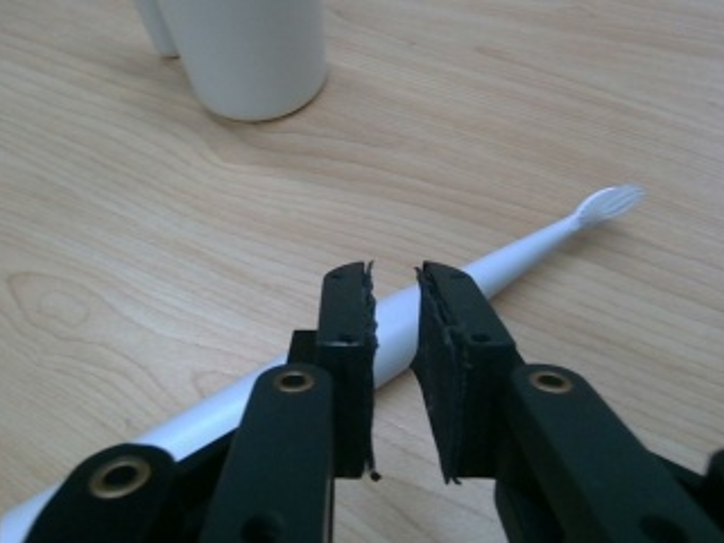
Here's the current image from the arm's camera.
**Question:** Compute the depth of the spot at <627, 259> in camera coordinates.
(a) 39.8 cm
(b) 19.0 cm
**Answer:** b

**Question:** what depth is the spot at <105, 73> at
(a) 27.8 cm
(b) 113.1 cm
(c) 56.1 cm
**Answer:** a

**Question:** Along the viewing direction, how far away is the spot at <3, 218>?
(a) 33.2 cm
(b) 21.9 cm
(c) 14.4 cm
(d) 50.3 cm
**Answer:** b

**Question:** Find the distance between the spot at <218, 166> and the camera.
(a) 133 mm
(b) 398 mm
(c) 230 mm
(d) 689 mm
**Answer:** c

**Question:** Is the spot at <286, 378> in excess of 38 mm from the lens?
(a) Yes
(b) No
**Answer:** a

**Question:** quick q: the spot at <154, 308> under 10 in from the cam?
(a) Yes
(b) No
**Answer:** a

